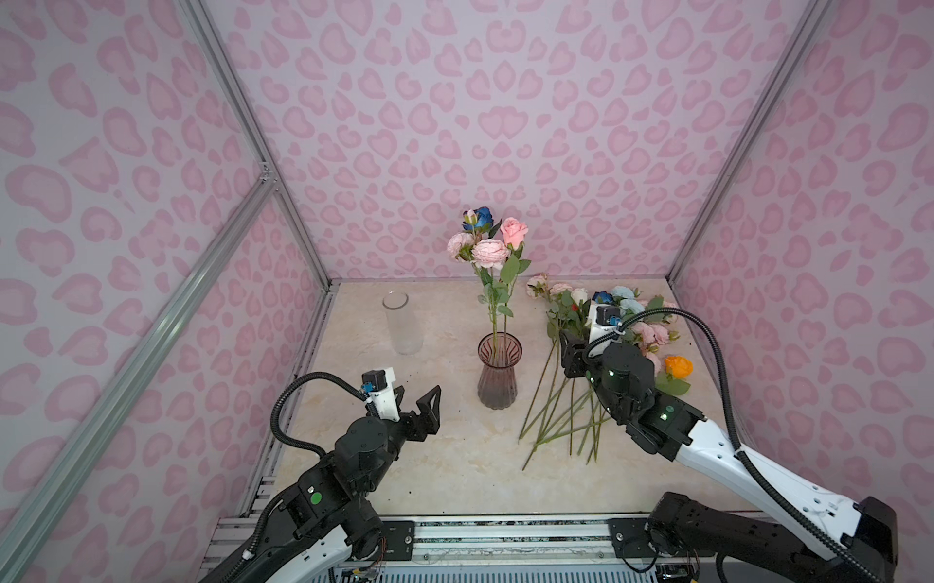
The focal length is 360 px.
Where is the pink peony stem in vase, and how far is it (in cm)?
(485, 253), 72.0 cm
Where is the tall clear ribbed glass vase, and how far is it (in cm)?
(397, 300), 91.8 cm
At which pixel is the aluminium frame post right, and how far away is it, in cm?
(716, 195), 100.2 cm
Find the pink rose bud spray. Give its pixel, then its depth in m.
(538, 285), 1.167 m
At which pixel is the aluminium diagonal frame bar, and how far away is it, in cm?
(114, 400), 53.0 cm
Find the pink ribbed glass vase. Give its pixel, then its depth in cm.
(499, 351), 84.8 cm
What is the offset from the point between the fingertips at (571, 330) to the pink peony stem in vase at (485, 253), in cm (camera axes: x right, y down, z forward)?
-17.6, -15.2, -1.8
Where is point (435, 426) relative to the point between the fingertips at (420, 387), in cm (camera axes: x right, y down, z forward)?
3.8, 5.1, -7.9
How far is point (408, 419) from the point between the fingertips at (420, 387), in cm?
11.0
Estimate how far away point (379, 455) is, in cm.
52.2
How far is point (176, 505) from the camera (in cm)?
67.9
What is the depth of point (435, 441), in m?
0.88
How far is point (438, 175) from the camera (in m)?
0.99
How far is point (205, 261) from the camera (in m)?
0.72
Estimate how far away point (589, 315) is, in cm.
64.2
